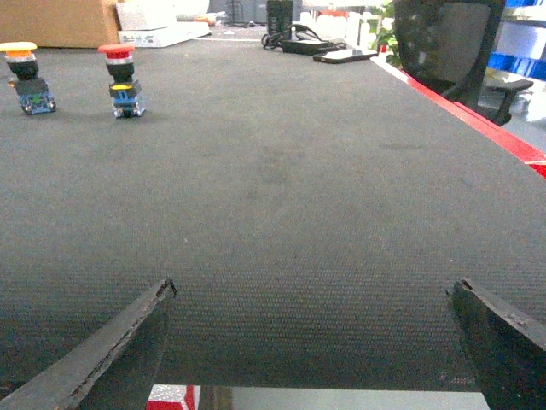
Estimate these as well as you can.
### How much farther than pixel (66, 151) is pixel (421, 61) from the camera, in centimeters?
130.1

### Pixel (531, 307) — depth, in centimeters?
18.3

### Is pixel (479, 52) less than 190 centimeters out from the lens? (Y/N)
Y.

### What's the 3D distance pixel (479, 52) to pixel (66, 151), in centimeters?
164.4

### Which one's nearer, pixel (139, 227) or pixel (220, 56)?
pixel (139, 227)

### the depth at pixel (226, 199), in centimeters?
24.9

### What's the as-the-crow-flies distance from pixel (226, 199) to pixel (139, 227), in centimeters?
6.2

